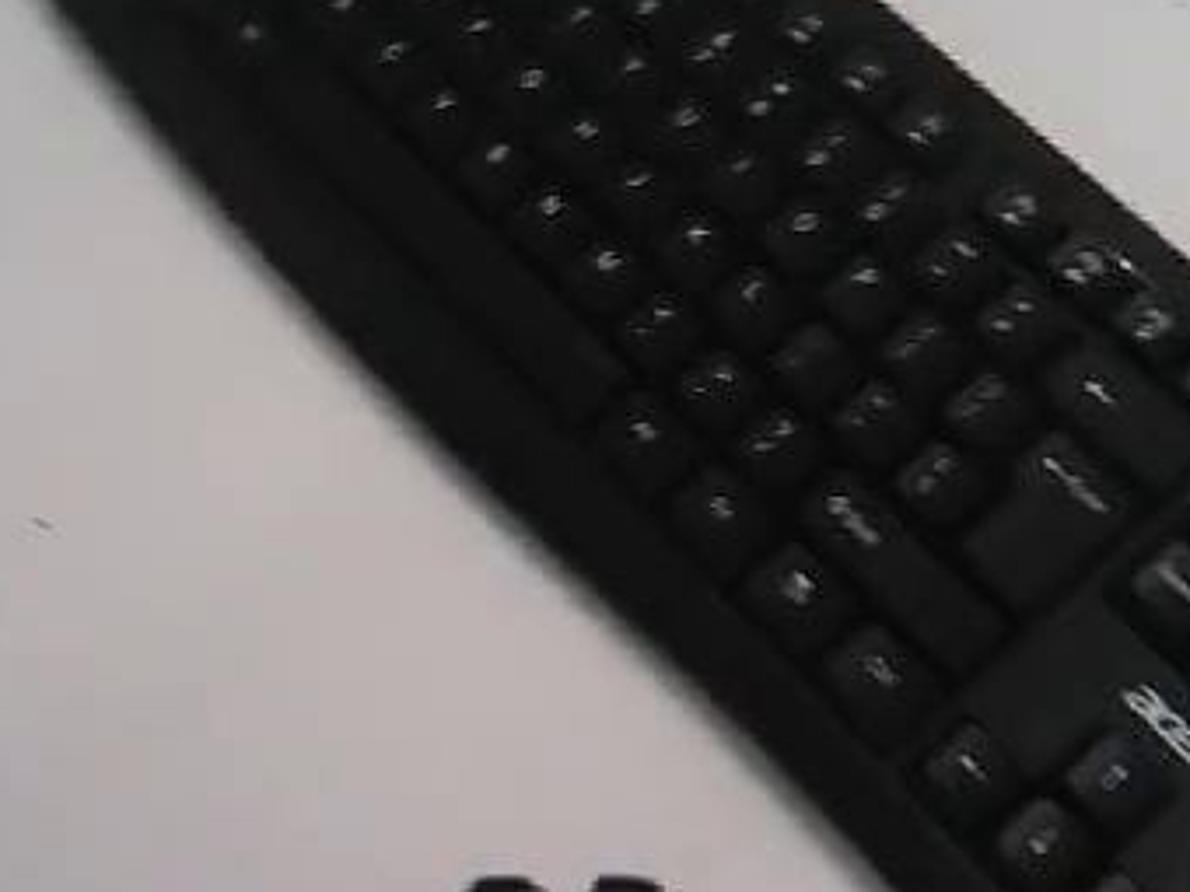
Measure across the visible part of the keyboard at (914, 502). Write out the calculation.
Actual size ~ 14.0 cm
Endpoints: (713, 698), (1173, 253)
Size in the image = sqrt((1173 - 713)**2 + (698 - 253)**2) = 640 px
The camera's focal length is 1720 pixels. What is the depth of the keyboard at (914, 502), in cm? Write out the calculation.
Distance = focal length * actual size / size in the image = 1720 * 14.0 / 640 = 37.6 cm
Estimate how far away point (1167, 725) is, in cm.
35.1
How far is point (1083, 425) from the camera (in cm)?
36.8
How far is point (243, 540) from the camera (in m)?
0.393
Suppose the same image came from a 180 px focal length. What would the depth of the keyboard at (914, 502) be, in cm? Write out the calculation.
Distance = focal length * actual size / size in the image = 180 * 14.0 / 640 = 3.9 cm
